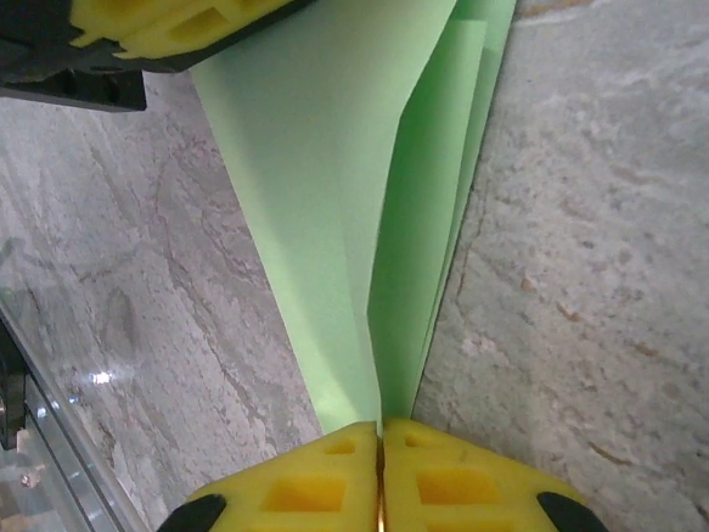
I'm the arm. In my wrist camera, how far is the paper located at (339, 214) above or below where I'm pointing? [cm]

Up 4.0 centimetres

What's the left-right separation from the fingertips to the paper located at (339, 214)? [cm]

Left 0.9 centimetres

How far is it, along the gripper's heading, from the fingertips to the paper located at (339, 214)? [cm]

2.2 centimetres

